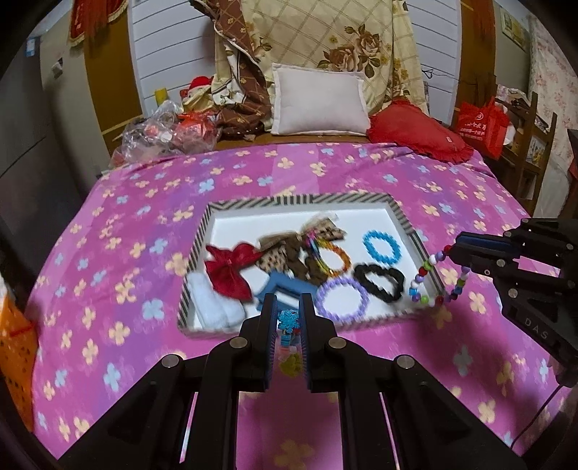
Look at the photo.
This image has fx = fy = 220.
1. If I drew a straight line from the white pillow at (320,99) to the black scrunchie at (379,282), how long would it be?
About 78.5 cm.
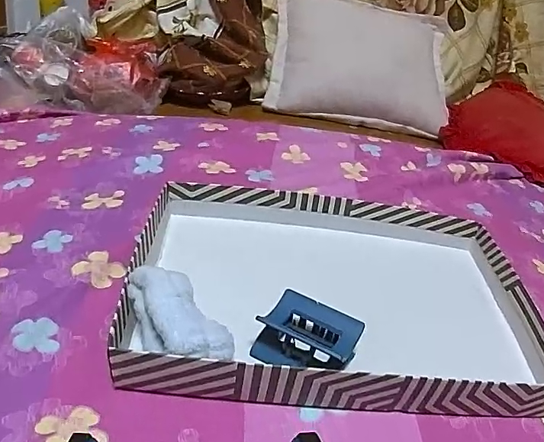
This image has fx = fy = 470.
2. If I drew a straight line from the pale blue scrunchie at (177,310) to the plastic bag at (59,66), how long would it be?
About 81.0 cm.
